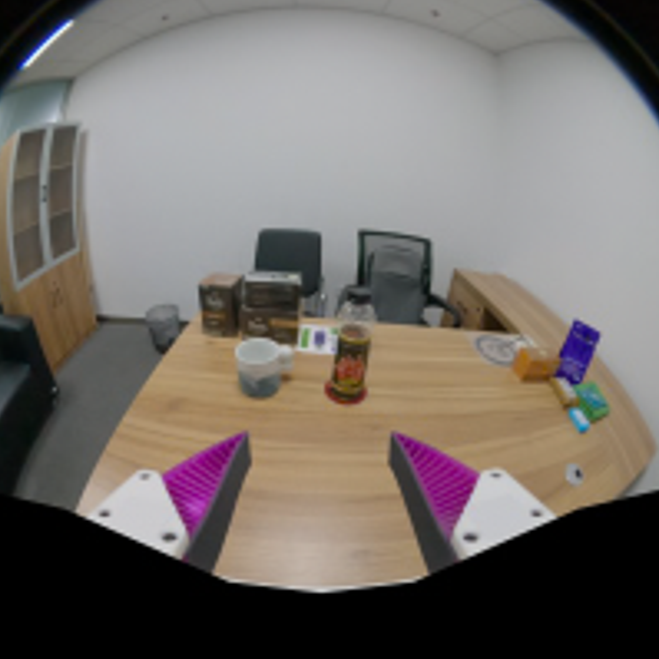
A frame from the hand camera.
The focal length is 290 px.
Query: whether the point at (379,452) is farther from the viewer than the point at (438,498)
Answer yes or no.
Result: Yes.
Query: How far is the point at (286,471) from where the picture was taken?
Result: About 16.7 inches.
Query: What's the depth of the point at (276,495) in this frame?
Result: About 15.1 inches.
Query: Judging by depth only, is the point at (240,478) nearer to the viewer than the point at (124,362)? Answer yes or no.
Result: Yes.
